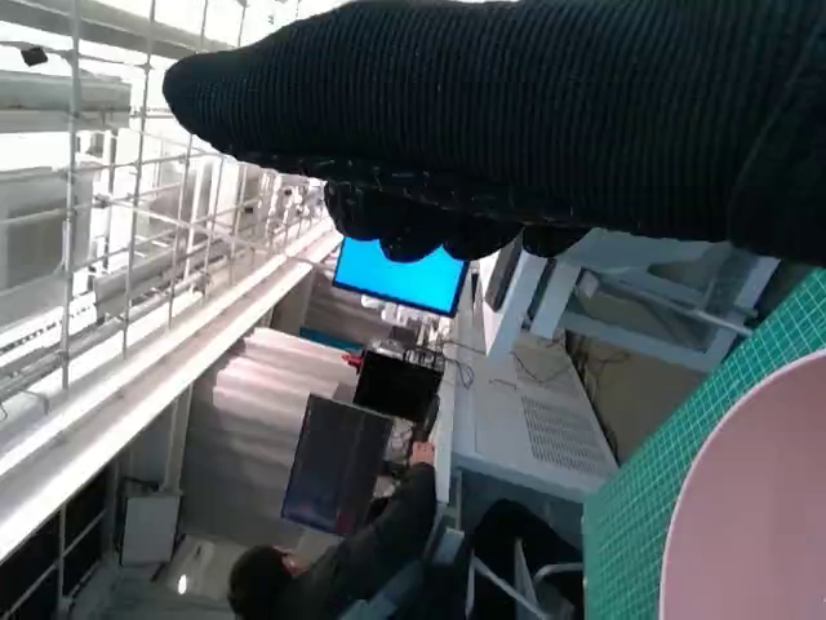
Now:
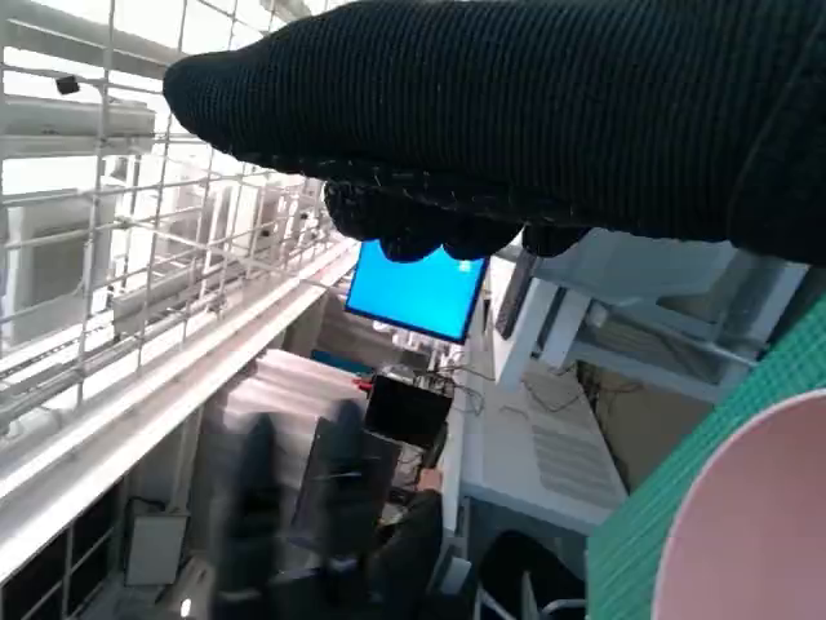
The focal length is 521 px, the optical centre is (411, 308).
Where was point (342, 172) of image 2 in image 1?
on the gripper
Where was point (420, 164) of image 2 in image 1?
on the gripper
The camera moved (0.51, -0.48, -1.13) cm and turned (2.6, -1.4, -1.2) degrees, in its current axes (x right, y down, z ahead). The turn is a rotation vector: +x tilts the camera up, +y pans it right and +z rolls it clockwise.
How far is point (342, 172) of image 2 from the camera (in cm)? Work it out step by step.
Same point in image 1: it moves with the camera, so can't triangulate
Depth by eye ≈ 7.6 cm
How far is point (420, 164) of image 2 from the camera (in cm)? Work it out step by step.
Same point in image 1: it moves with the camera, so can't triangulate
Depth by eye ≈ 6.9 cm
